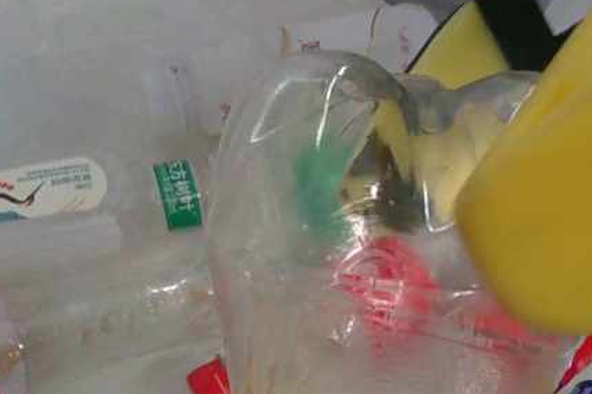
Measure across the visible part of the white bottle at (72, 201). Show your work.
True size ≈ 5.6 cm
Opposite edges: (64, 151), (82, 258)
Size in pixels = √((82 - 64)² + (258 - 151)²) = 109 px
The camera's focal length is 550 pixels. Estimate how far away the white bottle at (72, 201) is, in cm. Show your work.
Distance = focal length × true size / size in pixels = 550 × 5.6 / 109 = 28.3 cm
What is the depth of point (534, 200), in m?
0.04
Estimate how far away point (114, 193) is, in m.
0.28
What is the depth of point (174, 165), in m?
0.30
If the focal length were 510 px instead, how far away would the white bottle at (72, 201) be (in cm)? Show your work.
Distance = focal length × true size / size in pixels = 510 × 5.6 / 109 = 26.2 cm
